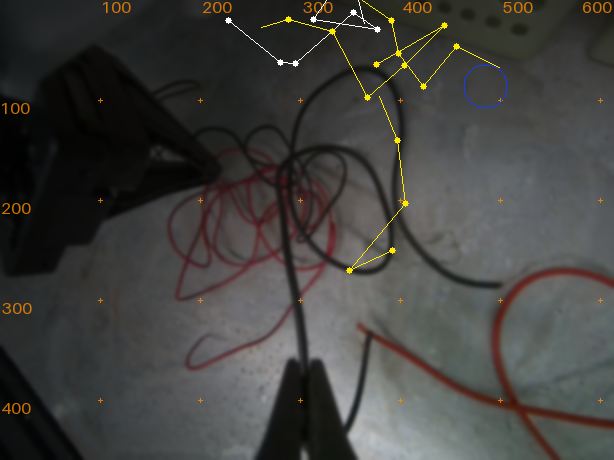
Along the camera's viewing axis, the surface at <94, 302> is 8 inches out.
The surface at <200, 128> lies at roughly 9 inches from the camera.
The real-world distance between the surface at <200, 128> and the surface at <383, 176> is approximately 6 inches.
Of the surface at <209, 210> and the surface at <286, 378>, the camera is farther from the surface at <209, 210>.
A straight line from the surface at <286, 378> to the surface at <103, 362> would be 8 inches long.
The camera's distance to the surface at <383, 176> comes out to 7 inches.
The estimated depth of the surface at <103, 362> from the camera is 8 inches.
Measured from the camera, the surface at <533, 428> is 5 inches away.
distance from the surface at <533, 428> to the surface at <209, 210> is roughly 9 inches
